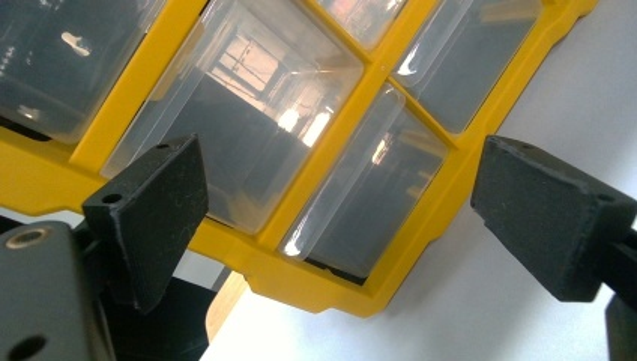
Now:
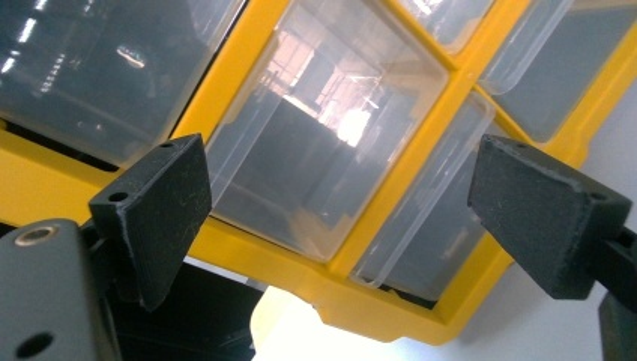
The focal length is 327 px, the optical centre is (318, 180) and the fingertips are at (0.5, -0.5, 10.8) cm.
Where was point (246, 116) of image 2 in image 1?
[172, 93]
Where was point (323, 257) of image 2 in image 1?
[252, 230]
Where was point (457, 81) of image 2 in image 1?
[372, 73]
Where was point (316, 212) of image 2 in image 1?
[244, 187]
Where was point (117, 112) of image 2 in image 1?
[50, 89]
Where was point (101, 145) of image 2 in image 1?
[34, 118]
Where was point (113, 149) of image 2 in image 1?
[45, 123]
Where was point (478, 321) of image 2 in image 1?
[402, 295]
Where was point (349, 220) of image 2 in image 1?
[276, 195]
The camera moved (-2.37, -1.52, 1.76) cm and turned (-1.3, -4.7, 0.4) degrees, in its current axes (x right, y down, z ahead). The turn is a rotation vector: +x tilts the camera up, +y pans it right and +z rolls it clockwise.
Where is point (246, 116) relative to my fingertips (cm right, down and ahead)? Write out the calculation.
Match in image 1: (172, 93)
Lens distortion: small
With the camera's turn undone = (172, 93) rotated by (1.3, 4.7, -0.4) degrees = (202, 89)
Shift in x = 202 - 246 = -44 px
Pixels from centre = 202 - 318 = -116 px
Depth = (focal length * move right - pixels from centre * move ahead) / shift = (327 * (-2.37) - (-116) * 1.76) / (-44) = (-774.99 - (-204.16)) / (-44) = -570.83 / (-44) = 13.0 cm
Right of the camera = (x - centre x) * depth / focal length = (246 - 318) * 13.0 / 327 = -2.9 cm
Down from the camera = (y - centre y) * depth / focal length = (116 - 180) * 13.0 / 327 = -2.5 cm
Offset = (right, down, depth) - fingertips = (-2.9, -2.5, 13.0) - (0.5, -0.5, 10.8) = (-3.4, -2.0, 2.2) cm
Between the fingers? no
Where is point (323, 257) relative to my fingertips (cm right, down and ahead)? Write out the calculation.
Match in image 1: (252, 230)
Lens distortion: small
With the camera's turn undone = (252, 230) rotated by (1.3, 4.7, -0.4) degrees = (280, 222)
Shift in x = 280 - 323 = -43 px
Pixels from centre = 280 - 318 = -38 px
Depth = (focal length * move right - pixels from centre * move ahead) / shift = (327 * (-2.37) - (-38) * 1.76) / (-43) = (-774.99 - (-66.88)) / (-43) = -708.11 / (-43) = 16.5 cm
Right of the camera = (x - centre x) * depth / focal length = (323 - 318) * 16.5 / 327 = 0.3 cm
Down from the camera = (y - centre y) * depth / focal length = (257 - 180) * 16.5 / 327 = 3.9 cm
Offset = (right, down, depth) - fingertips = (0.3, 3.9, 16.5) - (0.5, -0.5, 10.8) = (-0.2, 4.4, 5.7) cm
Between the fingers? no
